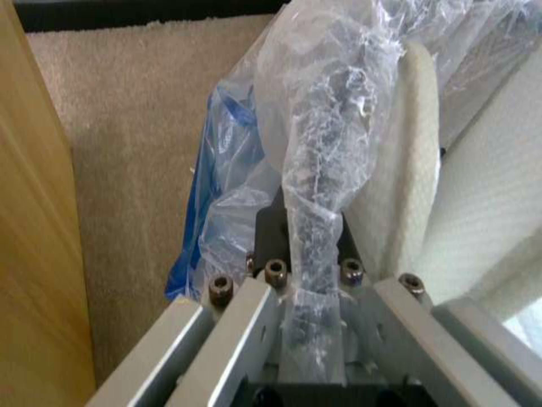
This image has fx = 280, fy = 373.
Give me the difference in range between point (188, 69) and point (47, 195), the first being farther. Tell me briefly.
=> by 0.290 m
How far from point (230, 44) is point (47, 74)? Tell me briefly.
=> The distance is about 0.361 m.
Can you estimate how far point (188, 69) is from point (237, 33)? Tell me briefly.
=> Somewhere around 0.163 m.
please estimate depth for point (30, 64)
Tell me briefly.
=> 0.328 m from the camera.
camera to point (47, 74) longer than camera to point (230, 44)?
=> no
